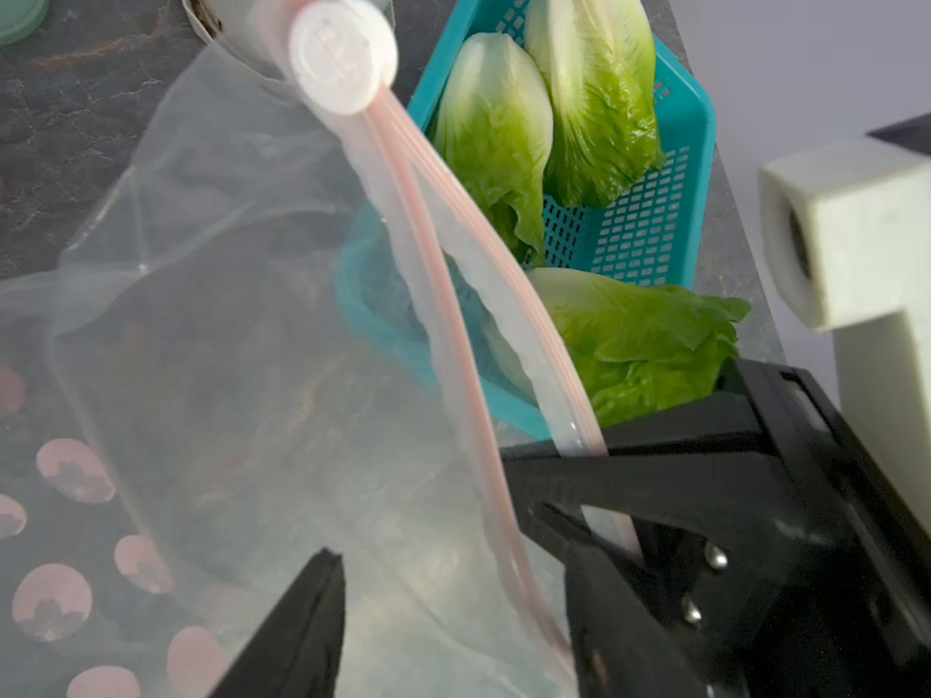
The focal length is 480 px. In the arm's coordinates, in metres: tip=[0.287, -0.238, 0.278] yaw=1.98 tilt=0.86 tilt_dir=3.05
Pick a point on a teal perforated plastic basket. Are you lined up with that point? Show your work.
Teal perforated plastic basket: pixel (635, 242)
Where the gripper would land if it went straight down: (256, 484)
Offset right in the image: about 0.302 m
Offset up in the image: about 0.191 m
Image right, in the arm's axes = (cos(yaw), sin(yaw)) = (cos(1.98), sin(1.98)) = (-0.398, 0.917)
Image up, in the arm's axes = (-sin(yaw), cos(yaw)) = (-0.917, -0.398)
Move = offset right * image right + offset up * image up = 0.302 * (-0.398, 0.917) + 0.191 * (-0.917, -0.398) = (-0.295, 0.201) m
New position = tip + move = (0.287, -0.238) + (-0.295, 0.201) = (-0.008, -0.037) m
Distance to move = sqrt((-0.295)^2 + 0.201^2) = 0.357 m
Lined up (within 0.02 m)? 0.357 >= 0.02, so no
